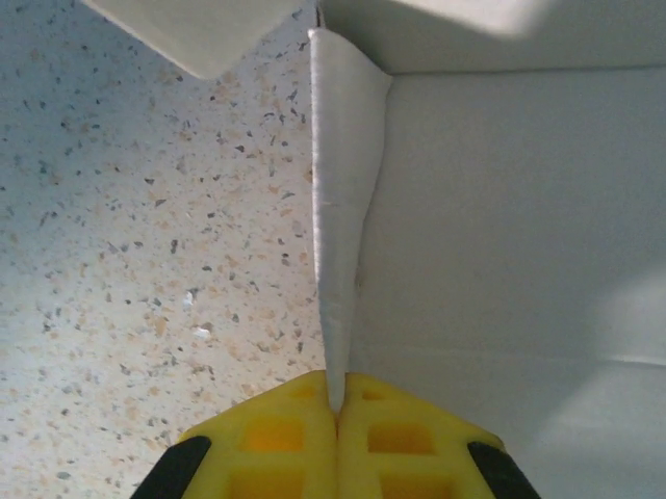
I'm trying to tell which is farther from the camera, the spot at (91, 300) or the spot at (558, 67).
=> the spot at (91, 300)
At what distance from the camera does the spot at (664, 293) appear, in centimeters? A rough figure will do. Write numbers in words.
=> ten centimetres
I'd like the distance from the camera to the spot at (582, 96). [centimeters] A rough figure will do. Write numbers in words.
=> ten centimetres
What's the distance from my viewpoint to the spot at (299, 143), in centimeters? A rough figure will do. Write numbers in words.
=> twelve centimetres
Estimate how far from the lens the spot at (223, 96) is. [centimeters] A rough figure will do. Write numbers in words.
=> twelve centimetres
